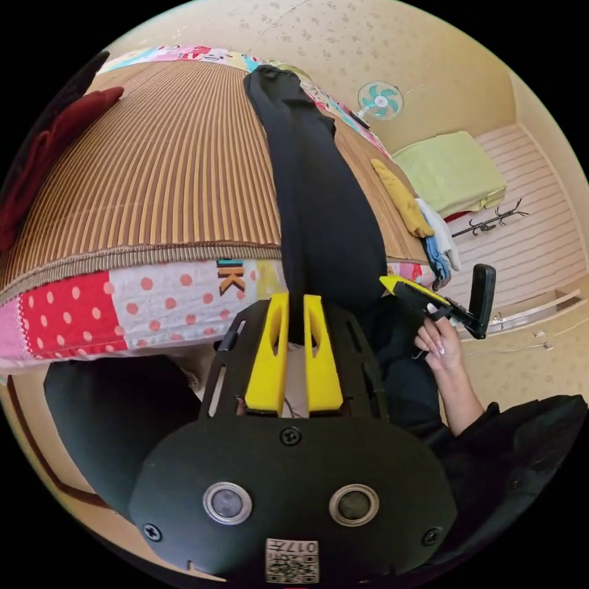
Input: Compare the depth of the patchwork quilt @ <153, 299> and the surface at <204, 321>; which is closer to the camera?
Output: the patchwork quilt @ <153, 299>
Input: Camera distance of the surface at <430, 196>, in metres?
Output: 1.691 metres
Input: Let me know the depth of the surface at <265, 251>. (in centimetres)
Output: 23.2 centimetres
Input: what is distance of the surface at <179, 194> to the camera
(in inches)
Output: 6.8 inches
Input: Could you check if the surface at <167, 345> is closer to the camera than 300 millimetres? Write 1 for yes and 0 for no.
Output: 1
